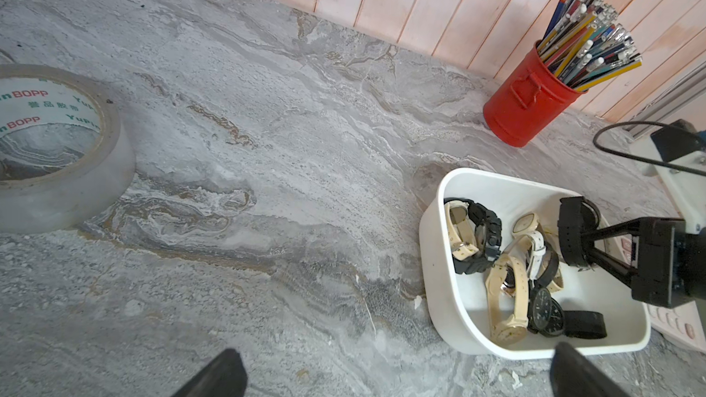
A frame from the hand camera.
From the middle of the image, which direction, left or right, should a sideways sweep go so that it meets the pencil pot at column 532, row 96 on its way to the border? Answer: Right
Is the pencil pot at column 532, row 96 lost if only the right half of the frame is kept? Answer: No
